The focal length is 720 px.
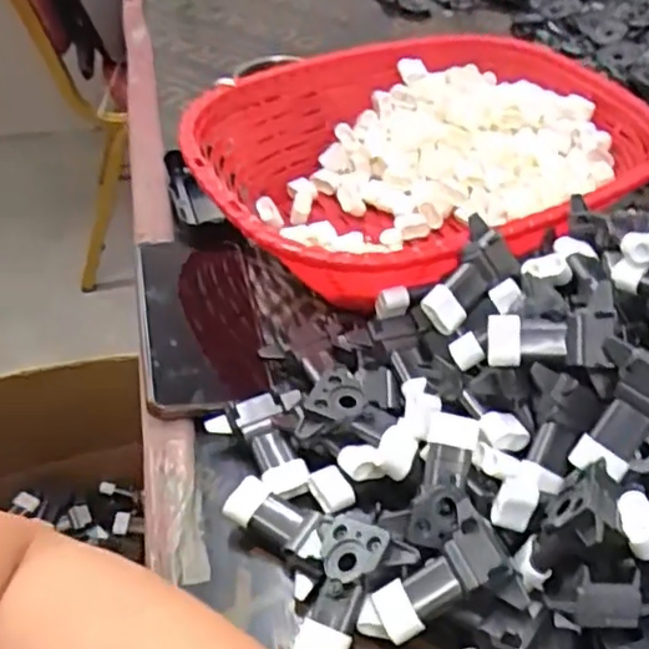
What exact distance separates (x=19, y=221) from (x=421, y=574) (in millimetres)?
1523

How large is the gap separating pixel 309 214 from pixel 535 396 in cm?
27.2

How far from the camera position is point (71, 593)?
0.310 metres

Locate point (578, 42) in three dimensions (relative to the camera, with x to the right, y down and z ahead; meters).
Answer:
(0.300, -0.331, 0.830)

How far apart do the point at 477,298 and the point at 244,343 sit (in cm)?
20.7

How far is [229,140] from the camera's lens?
57.8cm

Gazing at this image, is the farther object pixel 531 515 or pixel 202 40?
pixel 202 40

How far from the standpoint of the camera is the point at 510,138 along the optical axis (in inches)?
24.06

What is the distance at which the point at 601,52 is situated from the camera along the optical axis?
805mm

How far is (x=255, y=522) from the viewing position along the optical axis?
380 mm

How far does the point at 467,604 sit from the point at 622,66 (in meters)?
0.663

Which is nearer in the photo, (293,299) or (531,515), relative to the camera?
(531,515)

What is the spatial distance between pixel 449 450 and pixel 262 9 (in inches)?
30.68

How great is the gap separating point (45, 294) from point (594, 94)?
1.299 m

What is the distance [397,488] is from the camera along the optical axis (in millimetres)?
377

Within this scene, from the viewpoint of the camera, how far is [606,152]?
22.40 inches

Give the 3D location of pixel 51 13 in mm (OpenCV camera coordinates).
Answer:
(-466, -538, 1331)

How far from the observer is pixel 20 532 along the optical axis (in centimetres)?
34.5

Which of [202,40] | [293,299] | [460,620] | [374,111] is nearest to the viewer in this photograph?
[460,620]

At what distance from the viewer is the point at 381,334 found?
0.436m

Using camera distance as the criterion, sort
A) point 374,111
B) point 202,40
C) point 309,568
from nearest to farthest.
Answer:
1. point 309,568
2. point 374,111
3. point 202,40

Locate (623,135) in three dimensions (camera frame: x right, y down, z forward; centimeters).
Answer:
(24.6, -15.5, 57.1)

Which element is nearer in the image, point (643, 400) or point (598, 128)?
point (643, 400)
